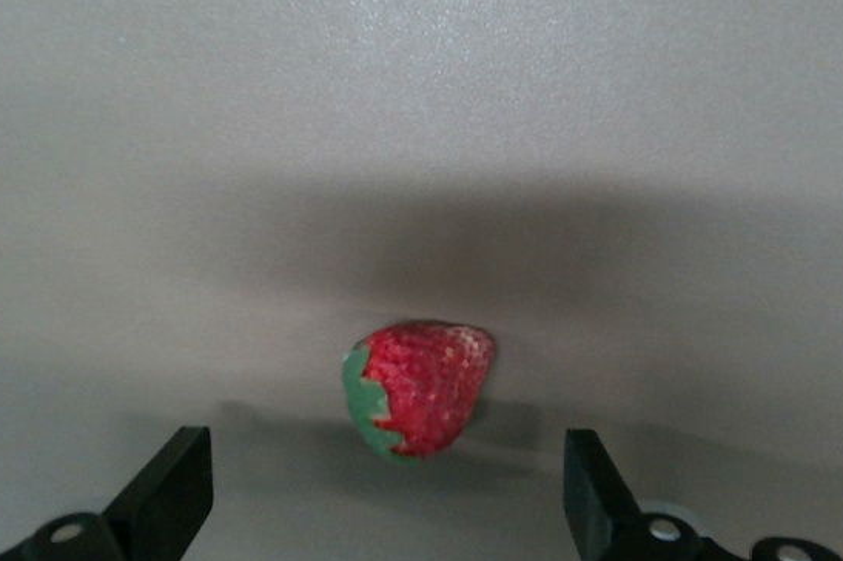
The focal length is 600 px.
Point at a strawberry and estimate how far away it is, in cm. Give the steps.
Pixel: (413, 375)
Endpoints: (418, 322), (418, 456)
Size in the image = 456 − 322 = 134 px
True size ≈ 3.0 cm
Depth = focal length × true size / size in the image = 600 × 3.0 / 134 = 13.4 cm
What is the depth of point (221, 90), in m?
0.15
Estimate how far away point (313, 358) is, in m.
0.16
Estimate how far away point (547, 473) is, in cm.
15.6
